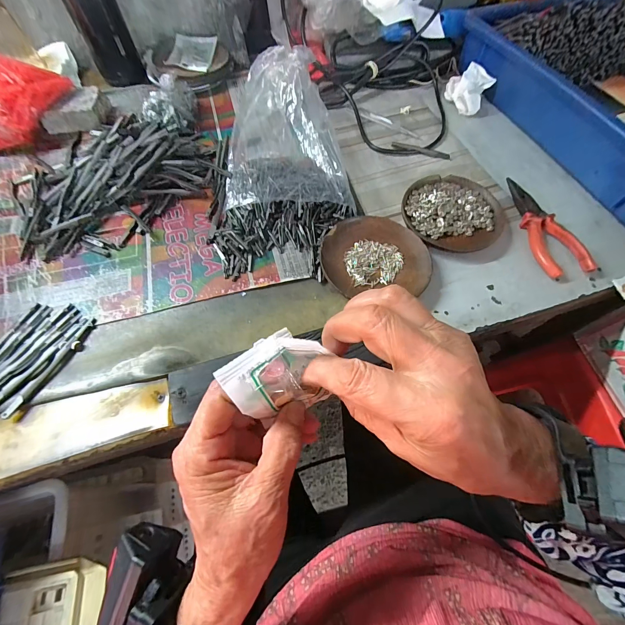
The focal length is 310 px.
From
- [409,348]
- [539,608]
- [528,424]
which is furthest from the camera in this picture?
[539,608]

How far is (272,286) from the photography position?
0.33 meters

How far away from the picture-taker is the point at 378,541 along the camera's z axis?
29.4 cm

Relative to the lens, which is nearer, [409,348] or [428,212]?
[409,348]

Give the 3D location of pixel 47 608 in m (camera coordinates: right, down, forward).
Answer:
(-0.252, 0.282, 0.294)

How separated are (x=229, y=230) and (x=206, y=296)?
8.2 cm

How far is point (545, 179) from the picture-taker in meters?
0.41

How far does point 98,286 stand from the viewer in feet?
1.06

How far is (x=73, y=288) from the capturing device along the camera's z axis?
32.4cm

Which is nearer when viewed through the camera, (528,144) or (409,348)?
(409,348)

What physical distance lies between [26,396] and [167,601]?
0.681 feet

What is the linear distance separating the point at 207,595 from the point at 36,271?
35.3 cm

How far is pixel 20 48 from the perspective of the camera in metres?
0.45

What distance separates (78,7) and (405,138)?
1.540ft

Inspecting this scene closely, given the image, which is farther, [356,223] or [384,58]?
[384,58]

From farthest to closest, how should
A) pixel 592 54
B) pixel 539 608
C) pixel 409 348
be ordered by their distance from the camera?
pixel 592 54 > pixel 539 608 > pixel 409 348

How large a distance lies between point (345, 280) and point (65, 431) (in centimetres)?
27.8

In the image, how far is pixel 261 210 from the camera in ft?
1.16

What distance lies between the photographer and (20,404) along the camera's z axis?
26.3 centimetres

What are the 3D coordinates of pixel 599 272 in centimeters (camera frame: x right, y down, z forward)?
(31.6, -4.4, 34.1)

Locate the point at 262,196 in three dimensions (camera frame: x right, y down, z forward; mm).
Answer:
(-58, -134, 356)

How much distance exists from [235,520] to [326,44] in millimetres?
665

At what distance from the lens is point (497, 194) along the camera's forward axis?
0.40 metres
